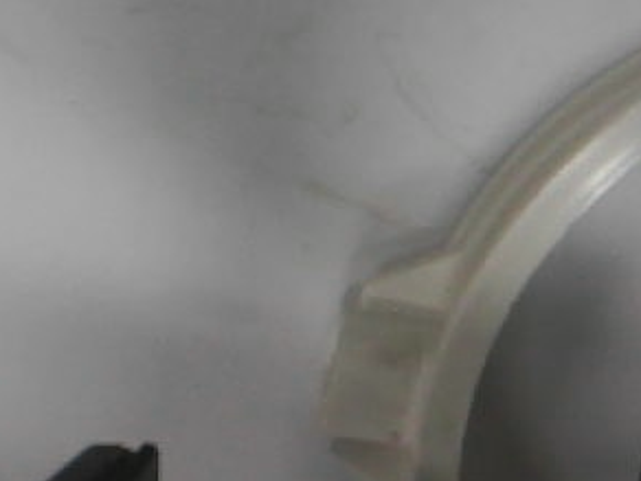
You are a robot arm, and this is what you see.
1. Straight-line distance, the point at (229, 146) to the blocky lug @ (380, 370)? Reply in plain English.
Straight line: 1.5in.
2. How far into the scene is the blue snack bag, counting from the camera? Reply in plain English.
The camera can't see the blue snack bag from here.
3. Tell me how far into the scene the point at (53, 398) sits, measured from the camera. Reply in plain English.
6.0in.
